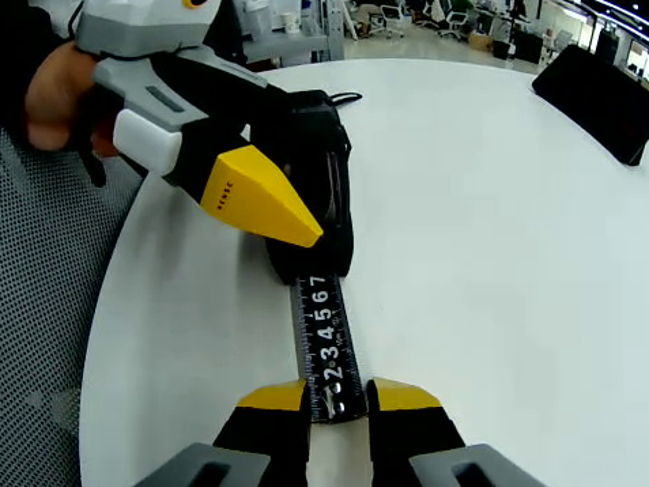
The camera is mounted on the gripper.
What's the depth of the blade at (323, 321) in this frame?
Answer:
about 12.9 cm
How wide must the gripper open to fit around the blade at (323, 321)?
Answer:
about 2.3 cm
